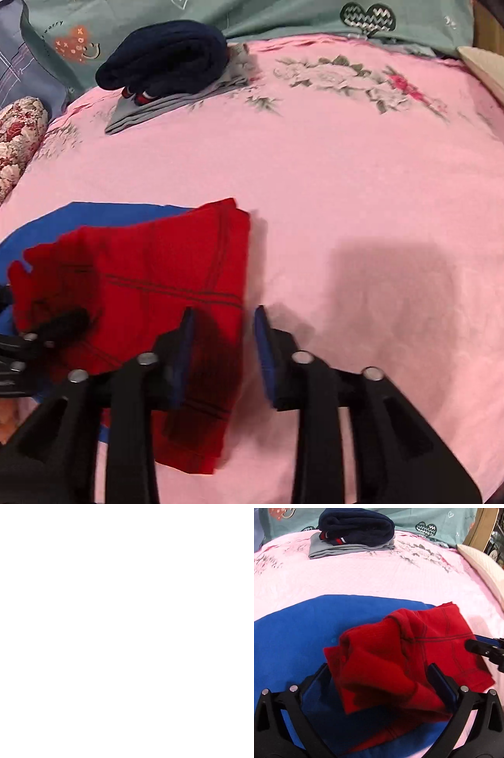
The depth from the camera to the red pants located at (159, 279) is 13.5 cm.
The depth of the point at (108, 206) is 20.4 cm.
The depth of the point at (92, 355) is 12.4 cm.
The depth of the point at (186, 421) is 9.4 cm.
